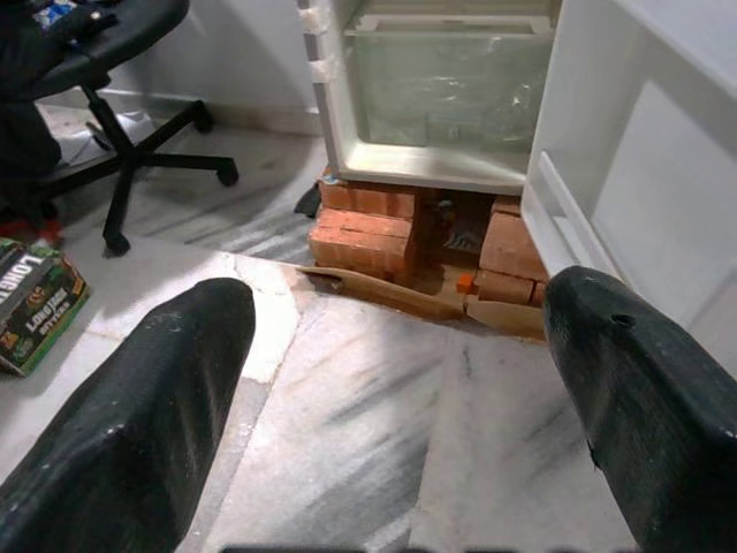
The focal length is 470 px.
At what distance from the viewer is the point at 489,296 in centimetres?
88.6

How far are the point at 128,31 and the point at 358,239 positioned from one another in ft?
2.041

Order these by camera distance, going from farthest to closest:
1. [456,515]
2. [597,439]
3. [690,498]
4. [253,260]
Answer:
[253,260] → [456,515] → [597,439] → [690,498]

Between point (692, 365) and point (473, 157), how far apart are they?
87.0cm

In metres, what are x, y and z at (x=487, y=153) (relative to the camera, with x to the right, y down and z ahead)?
(0.221, -0.231, 0.888)

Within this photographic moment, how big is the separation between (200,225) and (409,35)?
28.41 inches

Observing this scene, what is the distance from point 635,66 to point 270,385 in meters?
0.757

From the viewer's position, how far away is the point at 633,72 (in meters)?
0.484

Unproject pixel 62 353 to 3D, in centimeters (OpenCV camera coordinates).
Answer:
(-66.3, 16.6, 101.2)

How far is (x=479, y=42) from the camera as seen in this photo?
29.52 inches

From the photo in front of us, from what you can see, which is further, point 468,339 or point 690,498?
point 468,339

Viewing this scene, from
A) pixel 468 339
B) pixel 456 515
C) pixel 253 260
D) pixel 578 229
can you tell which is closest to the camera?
pixel 578 229

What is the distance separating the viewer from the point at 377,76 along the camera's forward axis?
84.2 centimetres

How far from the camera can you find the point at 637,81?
1.573 feet

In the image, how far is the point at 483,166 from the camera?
87.1cm

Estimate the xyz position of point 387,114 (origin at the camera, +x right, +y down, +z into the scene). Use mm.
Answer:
(32, -307, 896)

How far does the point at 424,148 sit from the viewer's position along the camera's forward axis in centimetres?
91.9

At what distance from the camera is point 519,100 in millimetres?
809

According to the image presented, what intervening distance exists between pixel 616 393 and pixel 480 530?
747mm

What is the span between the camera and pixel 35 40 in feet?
2.787

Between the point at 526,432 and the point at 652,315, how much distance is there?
31.38 inches

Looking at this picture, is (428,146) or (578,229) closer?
(578,229)

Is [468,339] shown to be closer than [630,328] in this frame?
No
